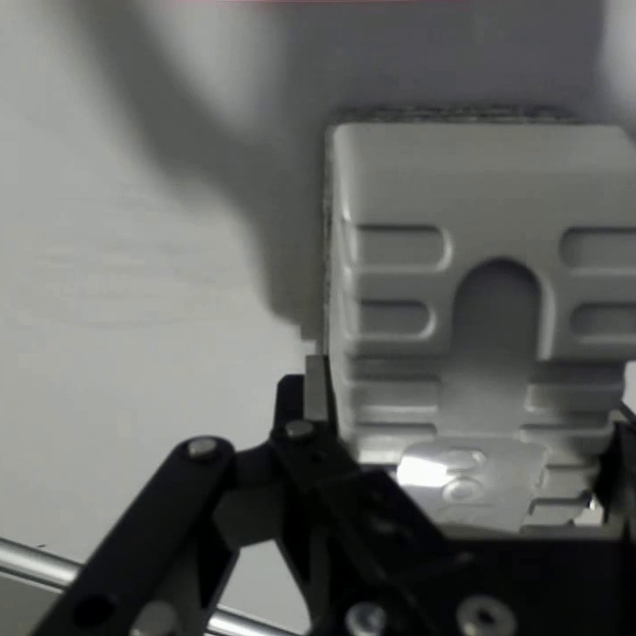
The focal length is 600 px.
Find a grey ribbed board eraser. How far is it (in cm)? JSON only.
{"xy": [495, 215], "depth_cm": 10.6}
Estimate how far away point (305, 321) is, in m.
0.175
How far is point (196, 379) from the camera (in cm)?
19.4
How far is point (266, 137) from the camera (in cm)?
13.3
